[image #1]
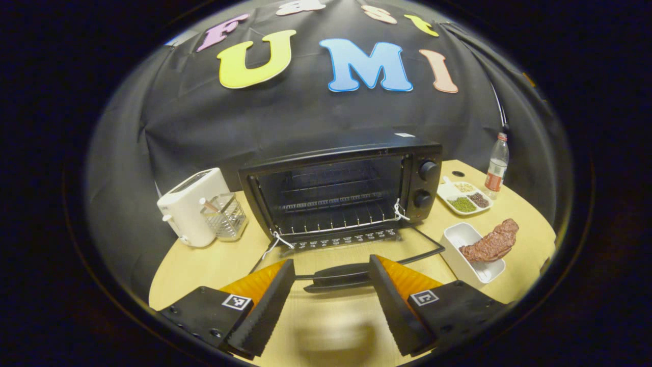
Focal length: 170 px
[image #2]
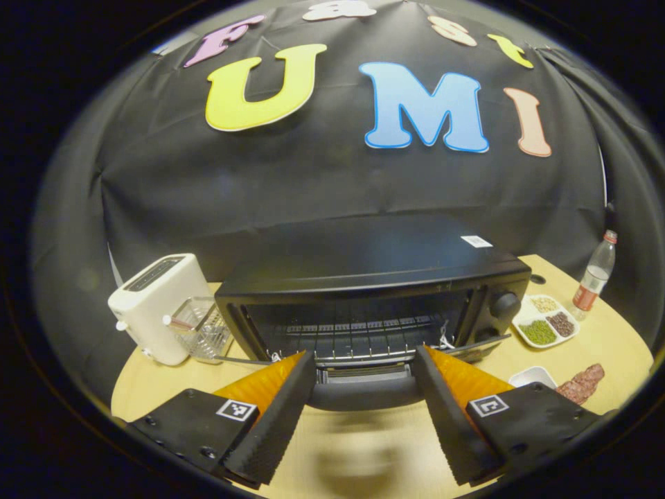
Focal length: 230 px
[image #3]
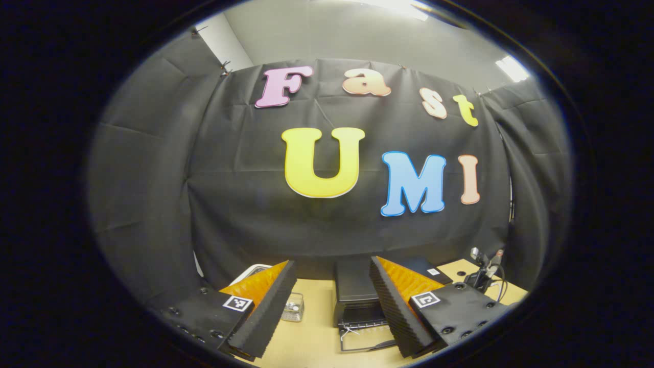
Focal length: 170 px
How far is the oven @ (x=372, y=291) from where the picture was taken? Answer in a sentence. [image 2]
It's about 180 millimeters away.

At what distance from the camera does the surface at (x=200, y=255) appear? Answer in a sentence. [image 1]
I'd estimate 290 millimeters.

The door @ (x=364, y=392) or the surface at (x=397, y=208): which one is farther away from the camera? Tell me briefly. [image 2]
Farther: the surface at (x=397, y=208)

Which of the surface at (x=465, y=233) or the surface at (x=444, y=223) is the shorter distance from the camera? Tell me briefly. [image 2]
Should be the surface at (x=465, y=233).

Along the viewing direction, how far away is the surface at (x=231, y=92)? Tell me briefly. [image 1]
Approximately 413 millimeters.

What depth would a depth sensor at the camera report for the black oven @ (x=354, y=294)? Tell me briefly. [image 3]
Looks like 324 millimeters.

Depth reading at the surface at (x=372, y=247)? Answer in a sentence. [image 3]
It's about 634 millimeters away.

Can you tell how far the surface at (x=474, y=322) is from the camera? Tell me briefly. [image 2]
Somewhere near 203 millimeters.

